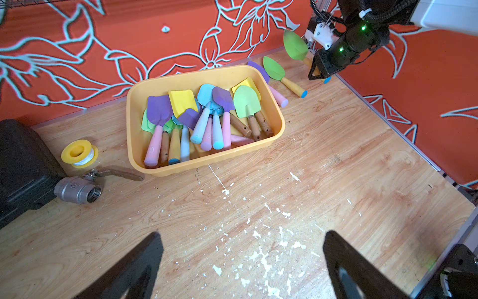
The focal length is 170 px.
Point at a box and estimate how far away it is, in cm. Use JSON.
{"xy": [223, 77], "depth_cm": 48.3}
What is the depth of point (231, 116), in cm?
45.9
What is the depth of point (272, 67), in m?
0.60
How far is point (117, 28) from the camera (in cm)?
38.8
